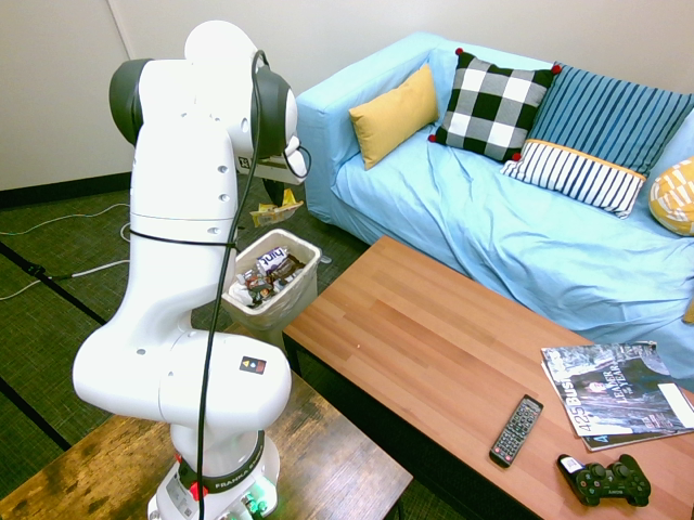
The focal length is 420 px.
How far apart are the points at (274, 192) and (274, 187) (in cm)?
1.5
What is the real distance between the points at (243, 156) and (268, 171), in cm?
8.0
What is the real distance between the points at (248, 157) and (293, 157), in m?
0.137
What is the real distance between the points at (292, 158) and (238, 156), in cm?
17.2
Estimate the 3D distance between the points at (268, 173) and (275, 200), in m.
0.089
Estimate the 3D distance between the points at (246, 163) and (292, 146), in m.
0.157
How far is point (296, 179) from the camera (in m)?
1.009
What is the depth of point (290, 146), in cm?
97.7
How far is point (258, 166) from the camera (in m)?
1.054
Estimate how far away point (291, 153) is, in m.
0.976
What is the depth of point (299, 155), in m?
1.004
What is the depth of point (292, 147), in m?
0.978
